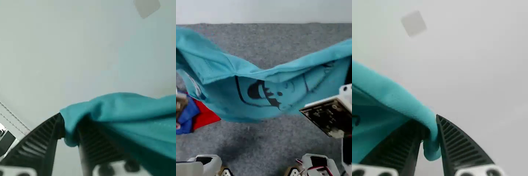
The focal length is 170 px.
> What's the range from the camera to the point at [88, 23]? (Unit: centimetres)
53.8
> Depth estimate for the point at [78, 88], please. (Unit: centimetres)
59.8
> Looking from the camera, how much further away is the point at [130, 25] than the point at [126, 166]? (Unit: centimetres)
46.4
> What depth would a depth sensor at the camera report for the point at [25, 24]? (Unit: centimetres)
53.7
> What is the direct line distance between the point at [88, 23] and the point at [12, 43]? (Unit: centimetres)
26.8
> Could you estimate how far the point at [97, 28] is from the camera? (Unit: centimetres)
54.1
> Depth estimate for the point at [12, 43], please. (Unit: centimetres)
55.4
